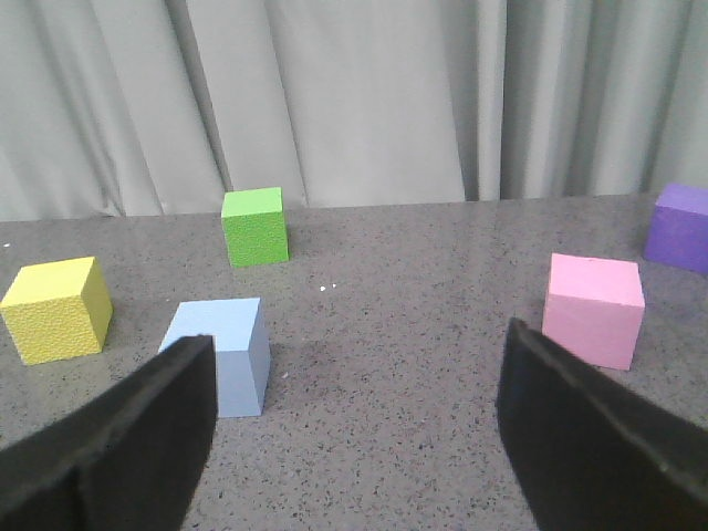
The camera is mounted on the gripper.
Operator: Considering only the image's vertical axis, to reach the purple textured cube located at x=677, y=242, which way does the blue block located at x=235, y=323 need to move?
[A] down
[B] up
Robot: B
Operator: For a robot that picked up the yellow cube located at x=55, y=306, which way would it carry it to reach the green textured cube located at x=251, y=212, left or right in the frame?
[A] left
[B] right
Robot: B
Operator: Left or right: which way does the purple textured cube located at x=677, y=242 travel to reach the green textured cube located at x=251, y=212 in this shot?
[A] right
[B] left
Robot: B
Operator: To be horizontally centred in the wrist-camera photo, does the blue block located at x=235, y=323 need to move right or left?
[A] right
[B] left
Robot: A
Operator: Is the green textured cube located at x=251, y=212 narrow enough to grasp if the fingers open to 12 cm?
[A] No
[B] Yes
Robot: B
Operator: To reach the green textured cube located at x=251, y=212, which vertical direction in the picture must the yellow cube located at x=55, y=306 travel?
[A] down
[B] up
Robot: B
